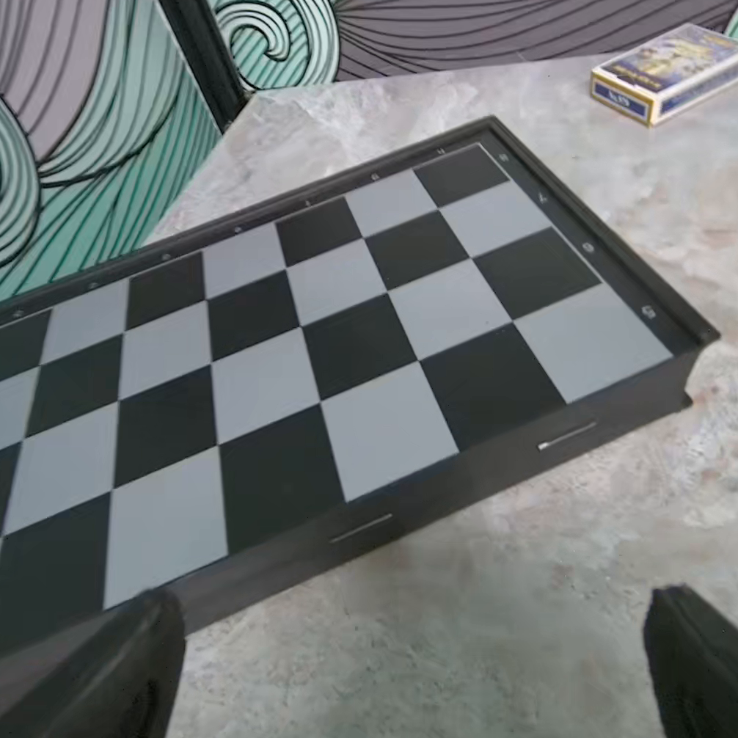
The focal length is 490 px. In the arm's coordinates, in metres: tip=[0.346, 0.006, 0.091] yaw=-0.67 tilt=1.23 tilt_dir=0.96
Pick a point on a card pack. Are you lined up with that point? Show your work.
Card pack: pixel (676, 75)
Going straight down, the gripper lands at: (463, 694)
Gap right in the picture ≈ 0.168 m
Gap up in the picture ≈ 0.312 m
Picture right, in the arm's axes = (cos(yaw), sin(yaw)) = (cos(-0.67), sin(-0.67)) = (0.784, -0.621)
Picture up, in the arm's axes = (-sin(yaw), cos(yaw)) = (0.621, 0.784)
Move = gap right × picture right + gap up × picture up = 0.168 × (0.784, -0.621) + 0.312 × (0.621, 0.784) = (0.325, 0.140) m
Target = tip + move = (0.346, 0.006) + (0.325, 0.140) = (0.671, 0.146) m
Distance to move = √(0.325² + 0.140²) = 0.354 m
Lined up (within 0.02 m)? 0.354 ≥ 0.02, so no
